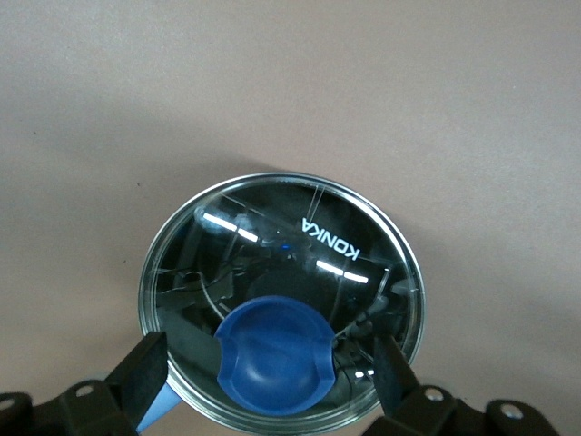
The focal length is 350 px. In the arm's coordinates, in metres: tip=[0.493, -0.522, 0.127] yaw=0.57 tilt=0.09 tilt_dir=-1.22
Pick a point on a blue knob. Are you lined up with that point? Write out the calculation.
Blue knob: pixel (274, 354)
Going straight down, the gripper lands at: (271, 351)
Offset right in the image: about 0.002 m
Offset up in the image: about -0.002 m
Image right, in the arm's axes = (cos(yaw), sin(yaw)) = (cos(0.57), sin(0.57)) = (0.842, 0.540)
Image up, in the arm's axes = (-sin(yaw), cos(yaw)) = (-0.540, 0.842)
Move = offset right * image right + offset up * image up = 0.002 * (0.842, 0.540) + (-0.002) * (-0.540, 0.842) = (0.003, -0.001) m
New position = tip + move = (0.493, -0.522) + (0.003, -0.001) = (0.496, -0.523) m
Distance to move = sqrt(0.003^2 + (-0.001)^2) = 0.003 m
Lined up (within 0.02 m)? 0.003 < 0.02, so yes
